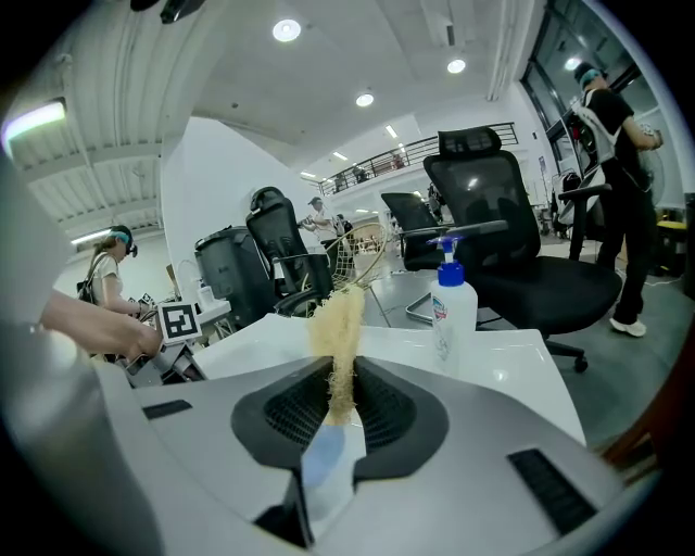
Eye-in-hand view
**Question:** The sponge seen at (342, 320) — depth?
**Answer:** About 113 millimeters

**Question:** distance from camera to pixel (308, 144)?
**Answer:** About 5321 millimeters

**Question:** What distance is pixel (283, 368) from the camera at?
**Answer:** About 79 millimeters

